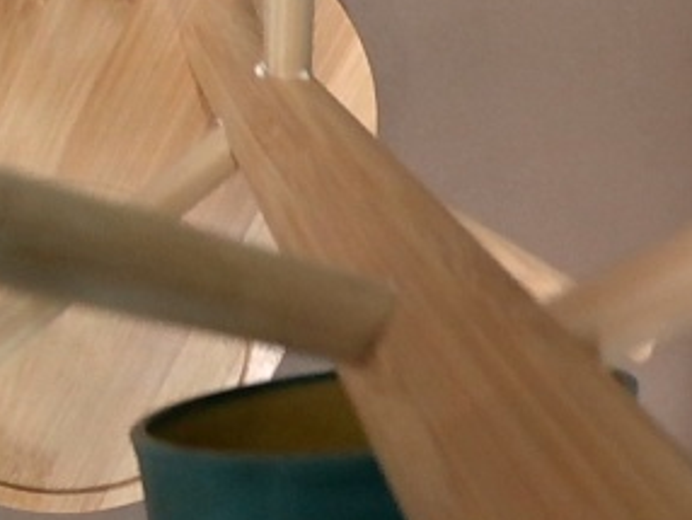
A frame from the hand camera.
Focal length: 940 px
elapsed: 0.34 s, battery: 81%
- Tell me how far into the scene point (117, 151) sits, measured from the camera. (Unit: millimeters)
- approximately 319 mm
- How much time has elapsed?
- 0.34 s
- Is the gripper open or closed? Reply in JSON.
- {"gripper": "not visible"}
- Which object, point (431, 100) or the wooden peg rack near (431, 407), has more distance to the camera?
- point (431, 100)
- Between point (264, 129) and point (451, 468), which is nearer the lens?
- point (451, 468)
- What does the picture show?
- A close-up of a wooden bar with round pegs, in front of a teal cup-like container and a round wooden surface.
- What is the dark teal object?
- A round, open-topped container, like a cup
